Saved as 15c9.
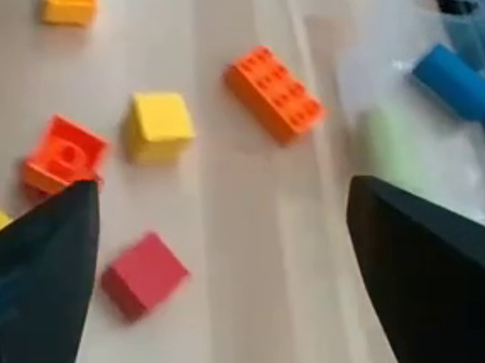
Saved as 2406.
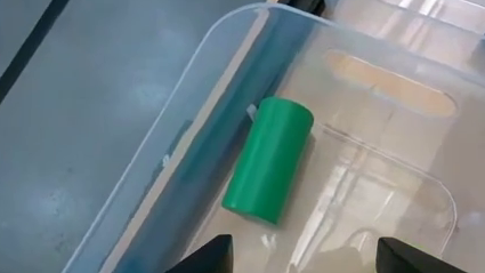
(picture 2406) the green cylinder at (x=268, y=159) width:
3.1 centimetres
